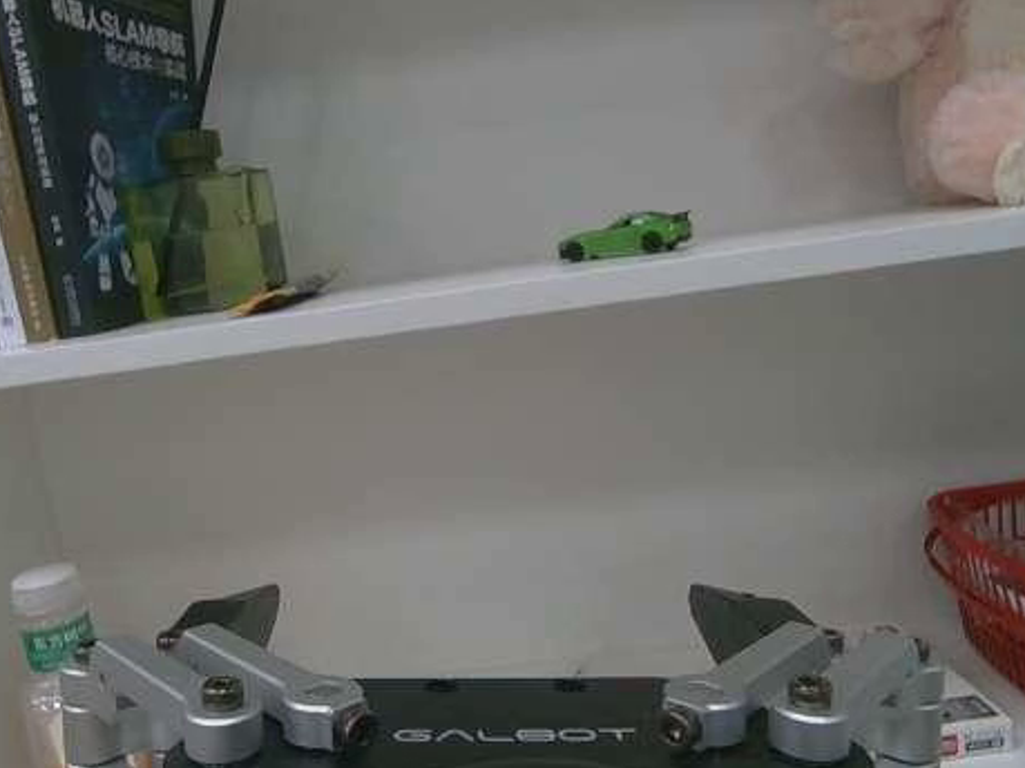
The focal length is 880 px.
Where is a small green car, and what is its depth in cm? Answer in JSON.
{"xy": [626, 237], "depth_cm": 52.5}
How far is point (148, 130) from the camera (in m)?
0.61
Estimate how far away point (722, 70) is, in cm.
65.5
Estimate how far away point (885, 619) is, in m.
0.72
